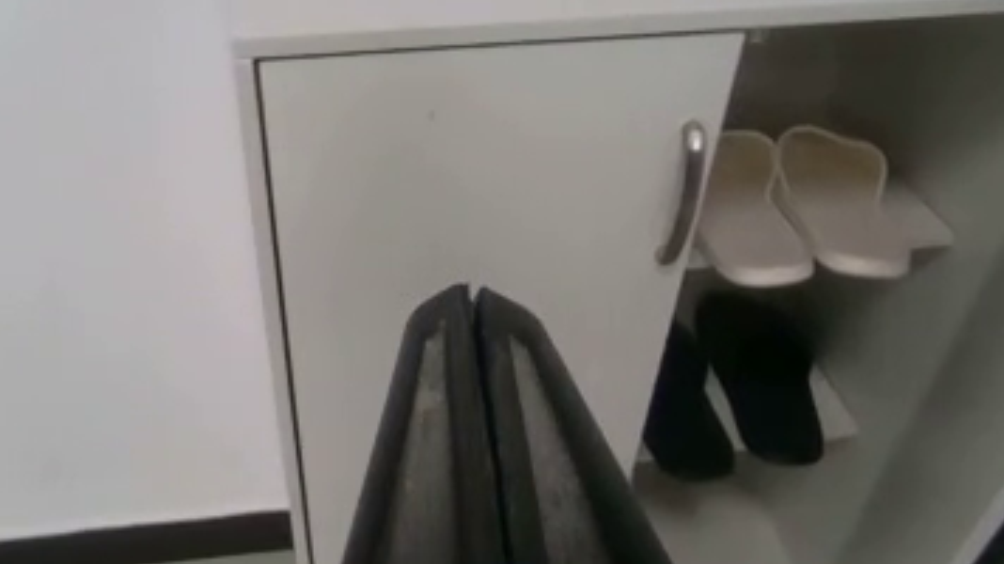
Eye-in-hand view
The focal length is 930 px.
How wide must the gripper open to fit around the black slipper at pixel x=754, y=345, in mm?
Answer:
83 millimeters.
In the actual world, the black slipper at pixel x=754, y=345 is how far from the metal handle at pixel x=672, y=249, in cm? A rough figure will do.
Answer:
36 centimeters.
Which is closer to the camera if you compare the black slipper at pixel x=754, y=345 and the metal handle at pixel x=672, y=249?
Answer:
The metal handle.
